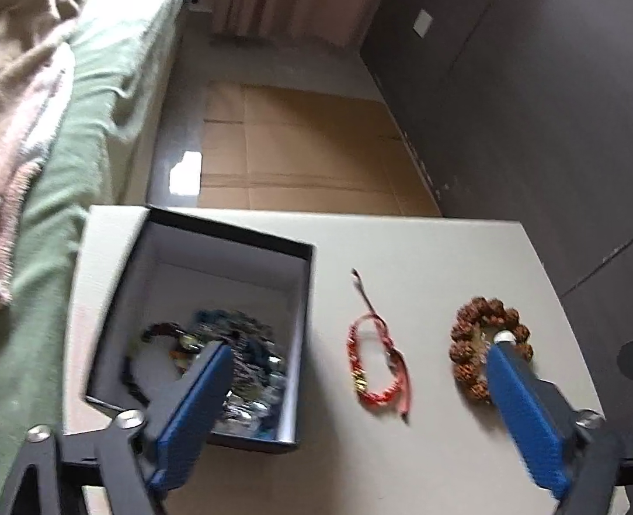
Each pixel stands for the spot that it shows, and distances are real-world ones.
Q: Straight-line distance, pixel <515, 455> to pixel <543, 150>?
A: Looks like 69.8 cm.
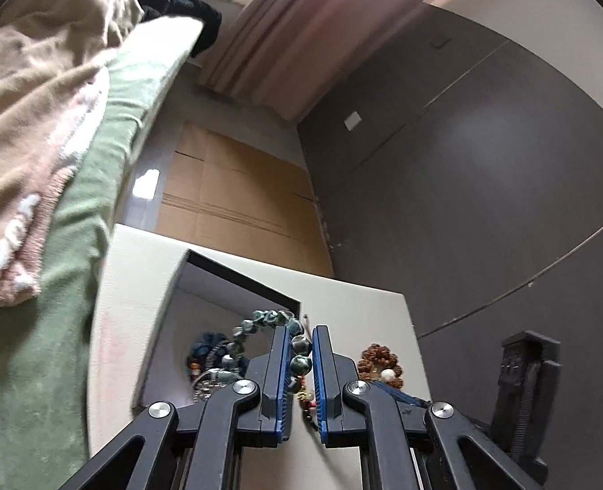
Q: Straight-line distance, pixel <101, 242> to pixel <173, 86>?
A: Looks like 132.3 cm.
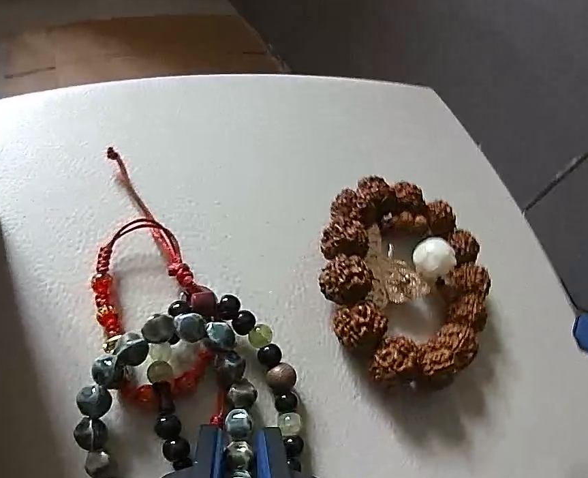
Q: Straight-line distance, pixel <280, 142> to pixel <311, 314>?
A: Looks like 8.8 cm.
